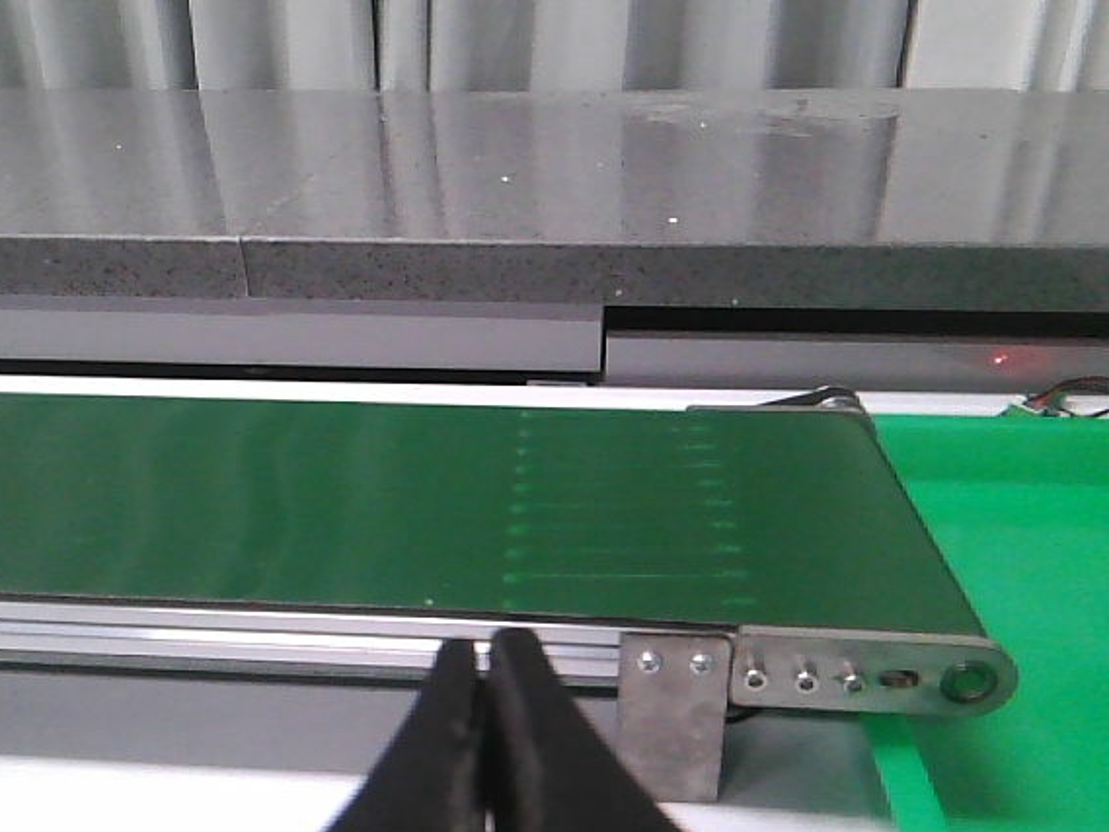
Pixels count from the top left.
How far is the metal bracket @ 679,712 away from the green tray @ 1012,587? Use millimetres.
About 200mm
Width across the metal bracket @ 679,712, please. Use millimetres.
About 33mm
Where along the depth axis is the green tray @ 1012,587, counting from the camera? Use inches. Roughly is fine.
About 16in
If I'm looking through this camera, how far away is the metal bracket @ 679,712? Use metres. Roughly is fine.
About 0.30m
